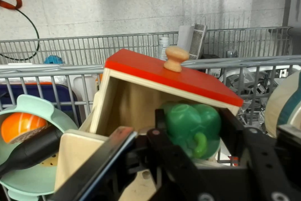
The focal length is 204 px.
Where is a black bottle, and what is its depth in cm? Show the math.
Location: (32, 152)
Edges: (18, 145), (32, 166)
Size in pixels = √((32 - 18)² + (166 - 145)²) = 25 px
Real size ≈ 3.0 cm
Distance = focal length · real size / size in pixels = 204 · 3.0 / 25 = 24.5 cm
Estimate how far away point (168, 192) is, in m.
0.082
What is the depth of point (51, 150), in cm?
24.1
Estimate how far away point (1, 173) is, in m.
0.239
